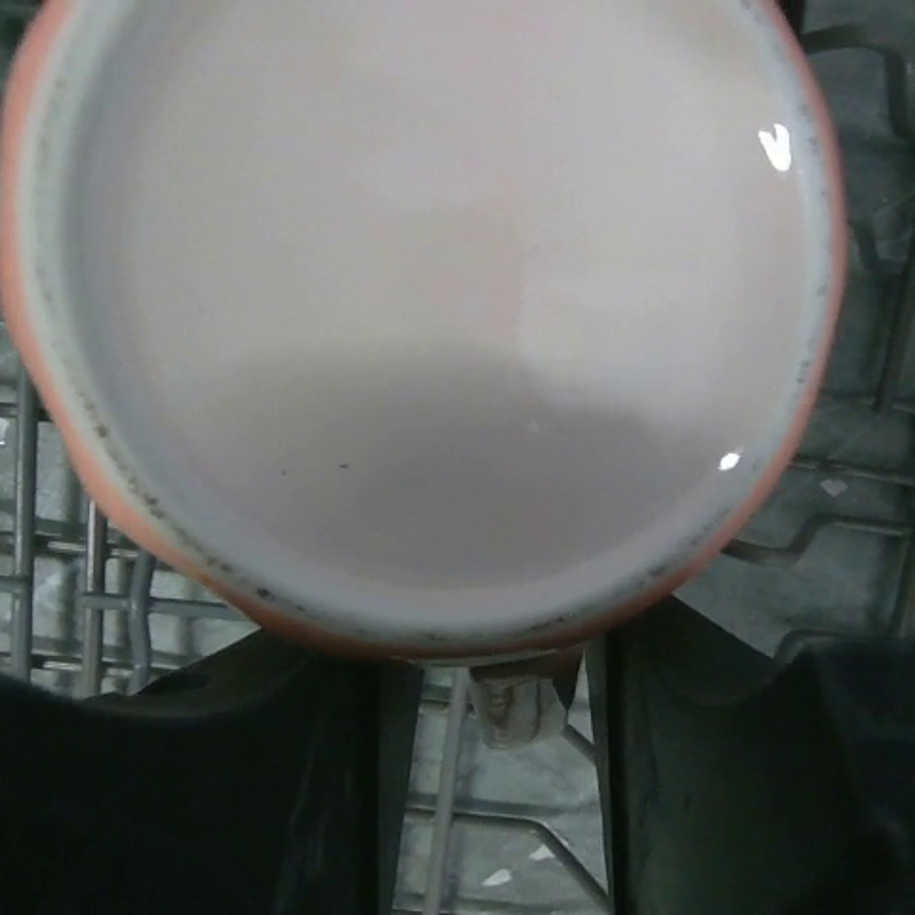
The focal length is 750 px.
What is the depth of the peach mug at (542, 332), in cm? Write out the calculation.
Physical span ≈ 7.4 cm
Opposite edges: (12, 332), (833, 332)
Span in pixels = 833 − 12 = 821 px
Depth = focal length × physical span / span in pixels = 750 × 7.4 / 821 = 6.8 cm
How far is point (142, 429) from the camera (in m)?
0.064
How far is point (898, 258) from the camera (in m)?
0.166
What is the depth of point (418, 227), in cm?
6.7
